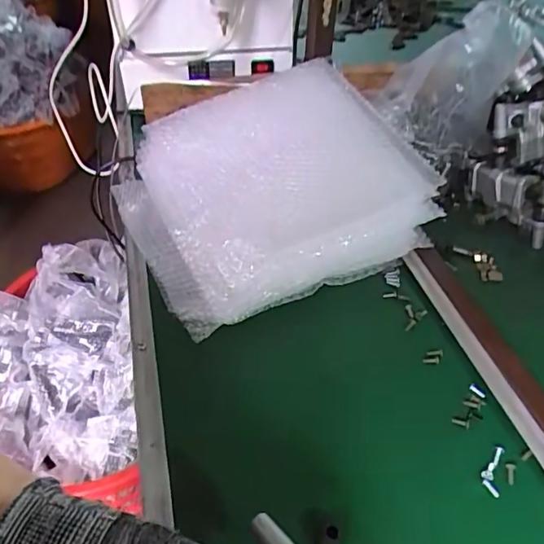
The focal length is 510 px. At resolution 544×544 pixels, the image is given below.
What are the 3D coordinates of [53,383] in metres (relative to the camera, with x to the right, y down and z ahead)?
(-0.400, 0.203, 0.938)

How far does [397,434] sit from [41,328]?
0.802 meters

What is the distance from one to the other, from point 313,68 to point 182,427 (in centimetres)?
37.7

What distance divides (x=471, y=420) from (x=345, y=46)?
89.6cm

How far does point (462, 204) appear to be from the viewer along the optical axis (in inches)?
24.47

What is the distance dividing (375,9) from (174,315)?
0.974 meters

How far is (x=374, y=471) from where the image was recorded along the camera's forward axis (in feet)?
1.161

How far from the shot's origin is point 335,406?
0.390 meters

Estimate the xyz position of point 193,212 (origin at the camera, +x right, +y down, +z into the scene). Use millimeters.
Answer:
(-67, -50, 437)

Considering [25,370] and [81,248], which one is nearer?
[25,370]

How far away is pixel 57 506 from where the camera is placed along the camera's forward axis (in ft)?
0.742

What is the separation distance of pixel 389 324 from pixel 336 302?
2.21 inches

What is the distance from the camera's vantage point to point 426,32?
1.221 metres

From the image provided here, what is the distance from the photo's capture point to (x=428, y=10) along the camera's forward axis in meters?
1.326

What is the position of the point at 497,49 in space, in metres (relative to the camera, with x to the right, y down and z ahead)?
(0.240, -0.238, 0.547)

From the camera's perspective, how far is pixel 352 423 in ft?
1.252

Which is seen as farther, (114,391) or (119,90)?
(114,391)

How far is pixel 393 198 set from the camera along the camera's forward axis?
43.8 centimetres

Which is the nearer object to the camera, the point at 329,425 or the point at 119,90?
the point at 329,425

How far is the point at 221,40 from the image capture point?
697mm

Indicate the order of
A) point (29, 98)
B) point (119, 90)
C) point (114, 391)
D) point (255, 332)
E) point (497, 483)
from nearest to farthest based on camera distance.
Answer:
1. point (497, 483)
2. point (255, 332)
3. point (119, 90)
4. point (114, 391)
5. point (29, 98)

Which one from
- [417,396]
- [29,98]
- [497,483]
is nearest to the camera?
[497,483]

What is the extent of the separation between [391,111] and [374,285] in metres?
0.236
